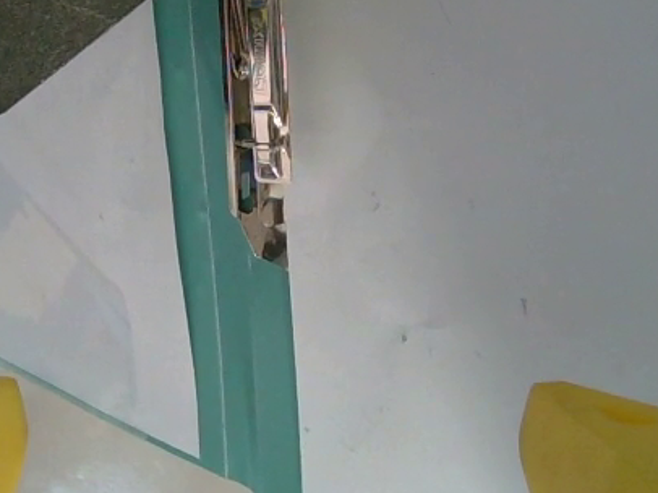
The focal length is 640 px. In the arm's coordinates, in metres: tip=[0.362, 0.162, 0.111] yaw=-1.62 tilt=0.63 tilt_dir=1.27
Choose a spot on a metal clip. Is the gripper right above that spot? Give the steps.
Metal clip: at (255, 117)
Where the gripper would land: (481, 217)
Gap right in the picture ≈ -0.059 m
Gap up in the picture ≈ 0.023 m
Picture right, in the arm's axes = (cos(yaw), sin(yaw)) = (cos(-1.62), sin(-1.62)) = (-0.049, -0.999)
Picture up, in the arm's axes = (-sin(yaw), cos(yaw)) = (0.999, -0.049)
Move = gap right × picture right + gap up × picture up = -0.059 × (-0.049, -0.999) + 0.023 × (0.999, -0.049) = (0.026, 0.058) m
Target = tip + move = (0.362, 0.162) + (0.026, 0.058) = (0.388, 0.220) m
Distance to move = √(0.026² + 0.058²) = 0.064 m
Lined up (within 0.02 m)? 0.064 ≥ 0.02, so no
